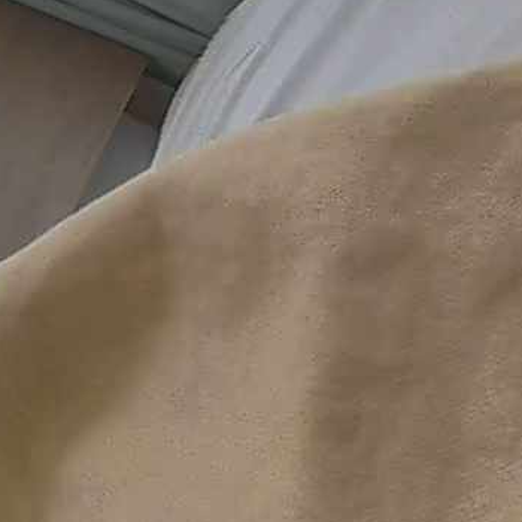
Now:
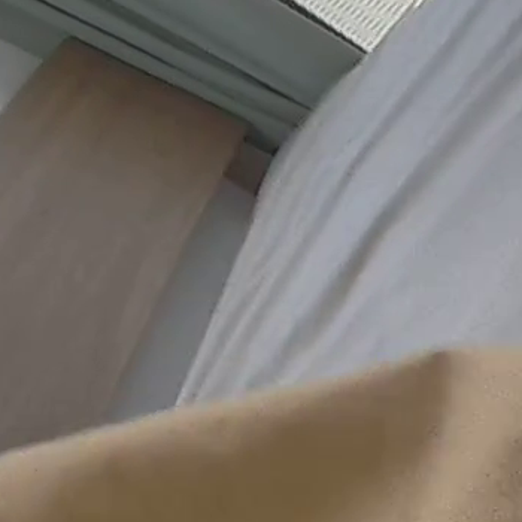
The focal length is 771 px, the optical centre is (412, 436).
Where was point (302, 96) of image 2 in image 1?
[201, 25]
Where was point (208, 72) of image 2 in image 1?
[106, 7]
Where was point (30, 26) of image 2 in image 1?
out of view
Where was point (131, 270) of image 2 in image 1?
[35, 213]
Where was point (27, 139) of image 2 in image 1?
out of view
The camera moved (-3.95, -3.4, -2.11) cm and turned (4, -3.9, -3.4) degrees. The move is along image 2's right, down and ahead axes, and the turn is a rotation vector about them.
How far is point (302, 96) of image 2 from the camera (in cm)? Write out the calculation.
Match in image 1: (201, 25)
Lens distortion: too large to triangulate
Depth ~ 133.7 cm
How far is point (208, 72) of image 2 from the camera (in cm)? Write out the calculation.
Match in image 1: (106, 7)
Lens distortion: too large to triangulate
Depth ~ 130.9 cm
